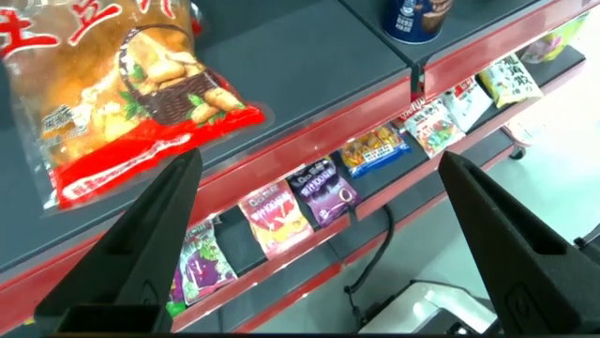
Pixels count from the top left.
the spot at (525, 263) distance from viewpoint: 0.085 m.
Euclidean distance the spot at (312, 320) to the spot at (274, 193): 0.594 m.
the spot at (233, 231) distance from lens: 0.664 m.
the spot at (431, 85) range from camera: 0.339 m.
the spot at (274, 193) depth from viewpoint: 0.664 m.
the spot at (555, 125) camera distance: 1.393 m.
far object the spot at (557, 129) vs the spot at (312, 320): The spot at (557, 129).
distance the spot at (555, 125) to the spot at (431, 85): 1.471 m.
